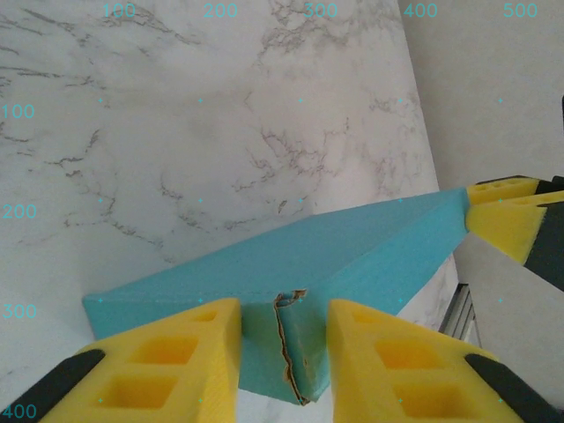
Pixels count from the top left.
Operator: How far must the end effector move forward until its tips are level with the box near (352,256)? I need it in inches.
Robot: Approximately 1.2 inches.
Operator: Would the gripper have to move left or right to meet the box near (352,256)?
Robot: It's right for the box near (352,256).
